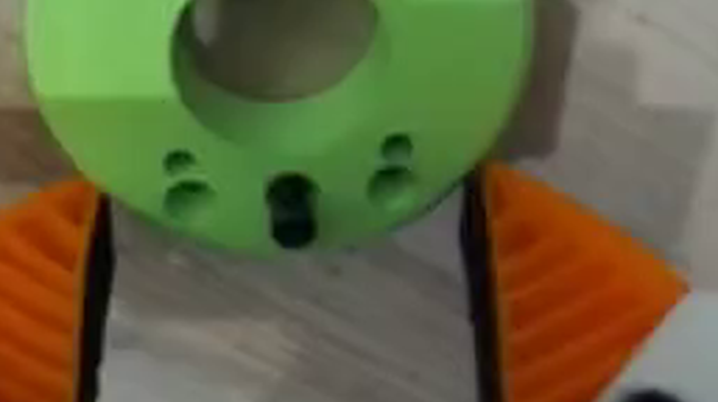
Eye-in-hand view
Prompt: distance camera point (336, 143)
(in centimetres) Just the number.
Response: 18.6

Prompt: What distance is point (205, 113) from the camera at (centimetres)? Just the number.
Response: 18.4

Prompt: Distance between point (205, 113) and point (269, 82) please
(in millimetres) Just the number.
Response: 18

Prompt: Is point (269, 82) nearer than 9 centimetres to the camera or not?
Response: nope

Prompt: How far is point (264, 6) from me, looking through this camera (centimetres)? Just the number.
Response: 18.8

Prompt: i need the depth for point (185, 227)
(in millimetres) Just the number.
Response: 193

